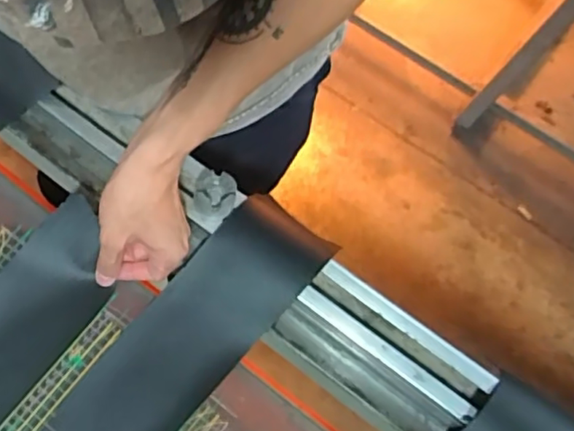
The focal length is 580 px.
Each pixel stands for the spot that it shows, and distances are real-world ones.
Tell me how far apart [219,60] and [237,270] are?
185 mm

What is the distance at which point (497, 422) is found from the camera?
0.517 meters

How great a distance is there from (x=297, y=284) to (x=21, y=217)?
0.872ft

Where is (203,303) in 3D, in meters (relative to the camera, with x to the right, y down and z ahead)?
(-0.076, 0.079, 0.511)

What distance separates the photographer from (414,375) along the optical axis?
50.9 cm

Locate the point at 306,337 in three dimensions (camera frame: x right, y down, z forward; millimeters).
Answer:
(14, 113, 539)

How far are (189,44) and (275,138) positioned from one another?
310 mm

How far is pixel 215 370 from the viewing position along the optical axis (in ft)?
1.629

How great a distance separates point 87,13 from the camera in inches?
13.71

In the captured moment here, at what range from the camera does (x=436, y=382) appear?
0.509m

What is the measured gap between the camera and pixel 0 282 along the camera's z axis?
477mm

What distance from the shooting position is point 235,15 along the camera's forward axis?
1.383ft

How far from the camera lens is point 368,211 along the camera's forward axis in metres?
1.542

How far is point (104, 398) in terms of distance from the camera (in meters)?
0.465

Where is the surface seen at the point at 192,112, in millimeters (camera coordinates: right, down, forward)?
(-72, -73, 431)

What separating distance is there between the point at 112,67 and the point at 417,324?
33.9 centimetres
